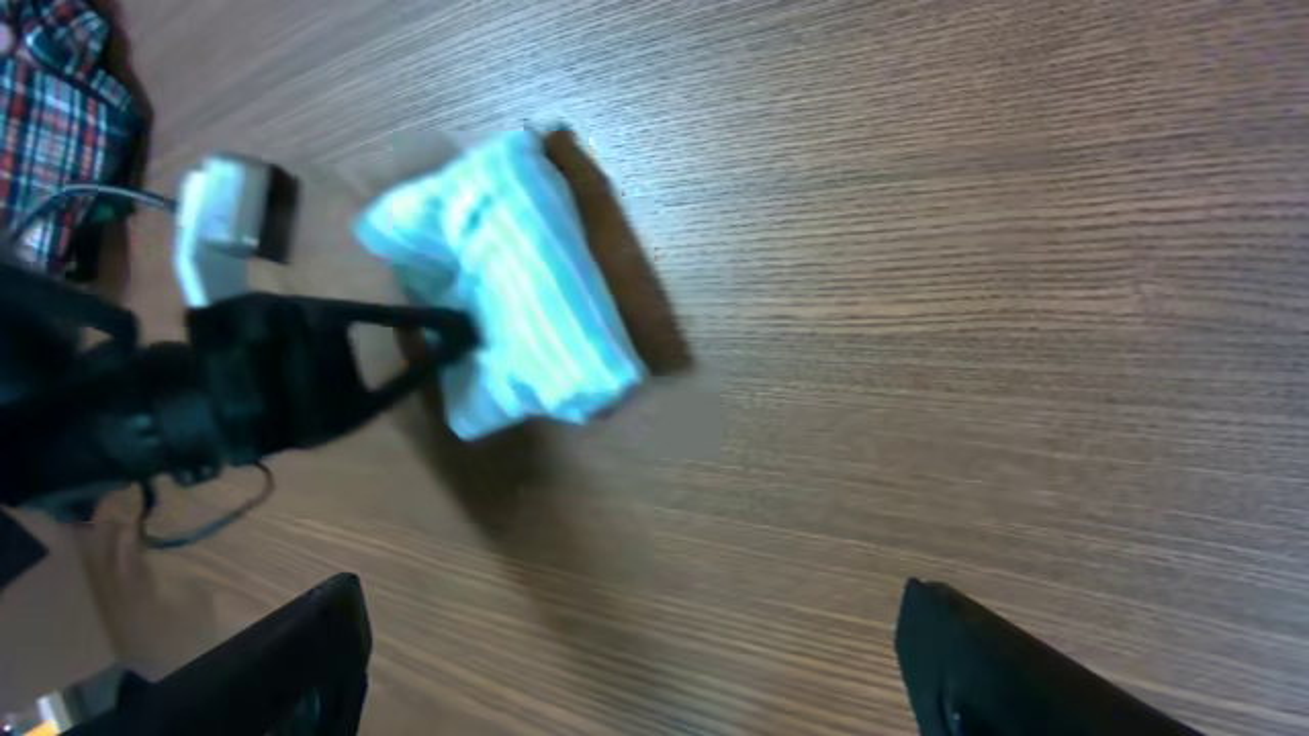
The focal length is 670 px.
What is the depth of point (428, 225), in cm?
29.6
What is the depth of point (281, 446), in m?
0.276
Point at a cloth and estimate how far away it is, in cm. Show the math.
Location: (475, 227)
Edge pixels: (442, 169), (566, 420)
Apparent size = √((566 − 442)² + (420 − 169)²) = 280 px
Actual size ≈ 12.2 cm
Distance = focal length × actual size ÷ apparent size = 670 × 12.2 ÷ 280 = 29.2 cm
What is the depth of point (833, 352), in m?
0.244
